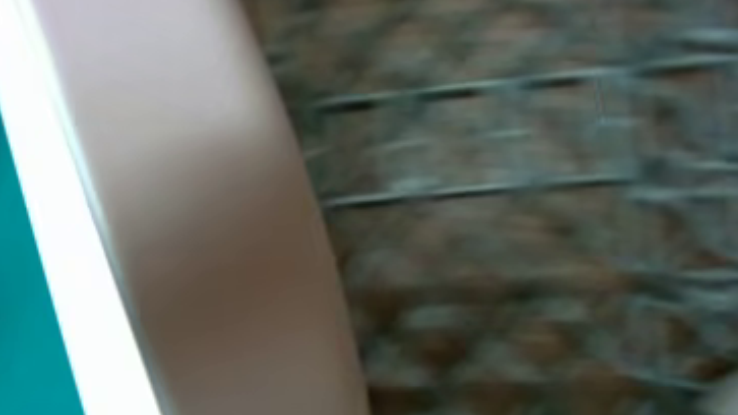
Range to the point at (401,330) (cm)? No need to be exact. 34 centimeters
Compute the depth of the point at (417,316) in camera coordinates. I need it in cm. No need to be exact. 34 centimeters
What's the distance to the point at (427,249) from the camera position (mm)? 342 millimeters
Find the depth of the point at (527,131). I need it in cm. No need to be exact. 34 centimeters
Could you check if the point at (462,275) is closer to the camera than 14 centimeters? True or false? False
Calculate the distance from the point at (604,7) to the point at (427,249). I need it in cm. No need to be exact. 15 centimeters
